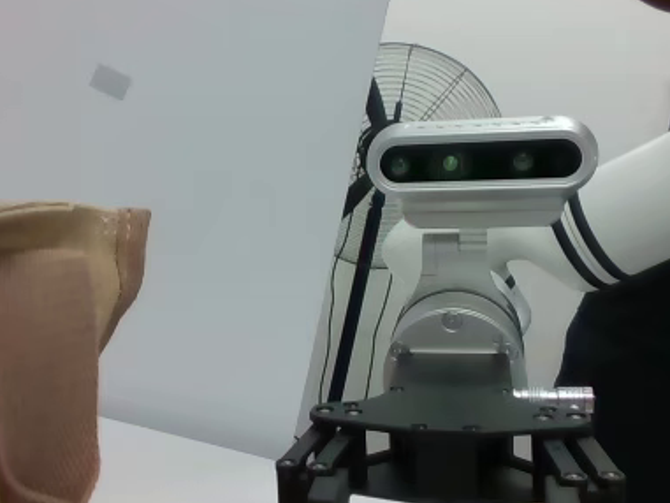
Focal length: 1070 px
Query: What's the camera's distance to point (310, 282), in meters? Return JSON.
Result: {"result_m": 0.835}
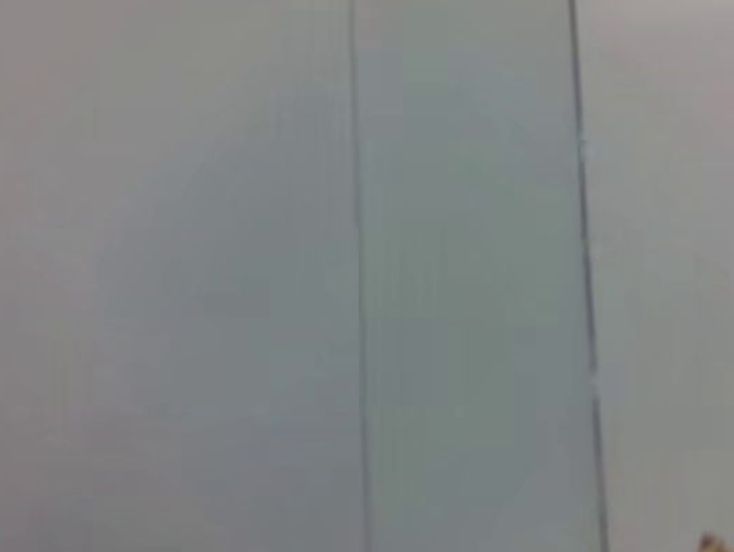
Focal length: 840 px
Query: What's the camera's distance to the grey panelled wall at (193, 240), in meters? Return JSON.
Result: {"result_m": 0.494}
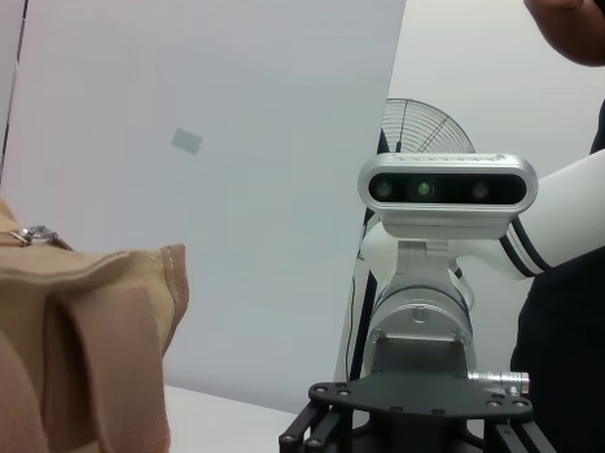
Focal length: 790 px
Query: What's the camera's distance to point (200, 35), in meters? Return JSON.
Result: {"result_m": 0.832}
